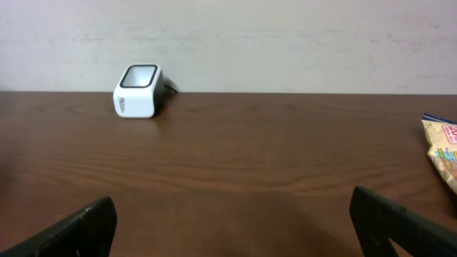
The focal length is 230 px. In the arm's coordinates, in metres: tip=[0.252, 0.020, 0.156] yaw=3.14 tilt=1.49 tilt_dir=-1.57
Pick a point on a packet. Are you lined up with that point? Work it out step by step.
Packet: at (440, 128)
Where the gripper would land, going straight down: below the image
Gap right in the image ~ 0.345 m
Gap up in the image ~ 0.264 m
Image right, in the arm's axes = (cos(yaw), sin(yaw)) = (cos(3.14), sin(3.14)) = (-1.000, 0.002)
Image up, in the arm's axes = (-sin(yaw), cos(yaw)) = (-0.002, -1.000)
Move = gap right * image right + gap up * image up = 0.345 * (-1.000, 0.002) + 0.264 * (-0.002, -1.000) = (-0.346, -0.263) m
Goal = tip + move = (0.252, 0.020) + (-0.346, -0.263) = (-0.094, -0.243) m
Length of the move = sqrt((-0.346)**2 + (-0.263)**2) = 0.435 m
Lined up (within 0.02 m)? 0.435 >= 0.02, so no
